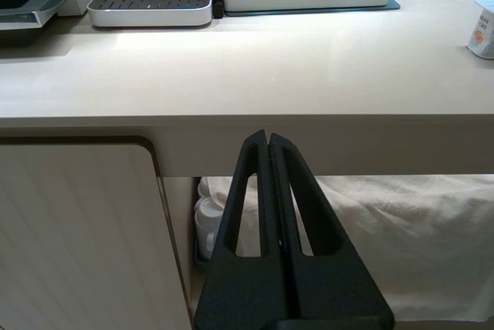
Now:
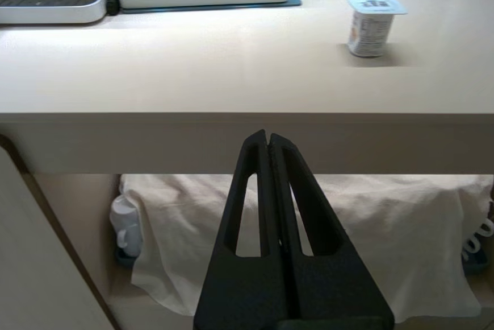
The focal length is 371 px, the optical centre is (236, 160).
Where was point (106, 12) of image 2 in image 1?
[212, 15]
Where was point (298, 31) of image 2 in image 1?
[411, 33]
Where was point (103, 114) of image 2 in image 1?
[261, 116]
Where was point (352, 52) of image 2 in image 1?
[478, 55]
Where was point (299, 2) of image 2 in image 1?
[397, 6]
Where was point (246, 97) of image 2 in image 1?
[396, 98]
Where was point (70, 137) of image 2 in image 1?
[218, 139]
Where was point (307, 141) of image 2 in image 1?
[455, 142]
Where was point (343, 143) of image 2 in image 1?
[489, 143]
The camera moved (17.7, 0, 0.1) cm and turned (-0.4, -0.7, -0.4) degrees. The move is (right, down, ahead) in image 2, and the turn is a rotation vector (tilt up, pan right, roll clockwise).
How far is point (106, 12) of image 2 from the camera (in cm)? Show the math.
In image 1: (212, 15)
Lens distortion: small
Corrected for the turn = (212, 15) rotated by (0.4, 0.7, 0.4) degrees = (218, 12)
Parallax in x = 218 − 106 = 112 px
Pixels from centre = 218 − 236 = -18 px
Depth = (focal length × move right − pixels from centre × move ahead) ÷ parallax = (371 × 17.7 − (-18) × 0.1) ÷ 112 = (6566.7 − (-1.8)) ÷ 112 = 6568.5 ÷ 112 = 58.6 cm
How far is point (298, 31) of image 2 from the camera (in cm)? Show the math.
In image 1: (411, 33)
Lens distortion: small
Corrected for the turn = (411, 33) rotated by (0.4, 0.7, 0.4) degrees = (418, 31)
Parallax in x = 418 − 298 = 120 px
Pixels from centre = 418 − 236 = 182 px
Depth = (focal length × move right − pixels from centre × move ahead) ÷ parallax = (371 × 17.7 − 182 × 0.1) ÷ 120 = (6566.7 − 18.2) ÷ 120 = 6548.5 ÷ 120 = 54.6 cm
